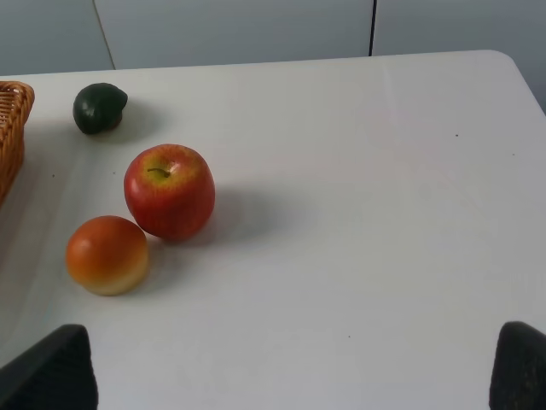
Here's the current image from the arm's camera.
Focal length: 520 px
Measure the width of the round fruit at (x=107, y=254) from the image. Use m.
Measured across, the round fruit at (x=107, y=254) comes to 0.065 m.
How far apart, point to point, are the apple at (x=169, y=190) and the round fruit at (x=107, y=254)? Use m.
The distance separating the apple at (x=169, y=190) and the round fruit at (x=107, y=254) is roughly 0.072 m.
